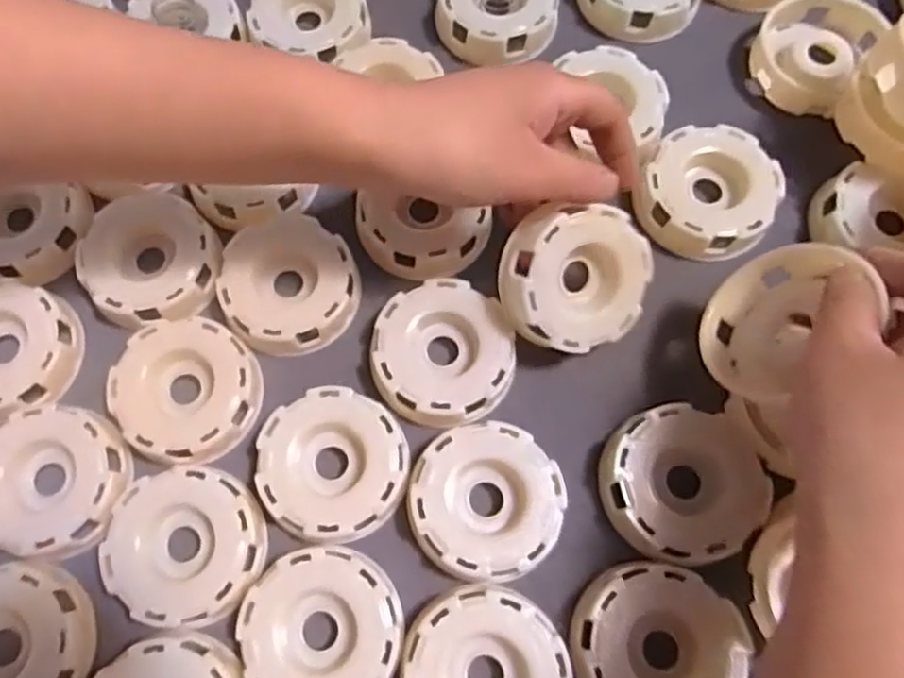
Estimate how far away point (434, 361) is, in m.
0.318
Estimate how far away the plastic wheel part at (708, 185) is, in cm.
35.0
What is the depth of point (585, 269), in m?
0.305
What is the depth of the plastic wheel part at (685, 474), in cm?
30.6
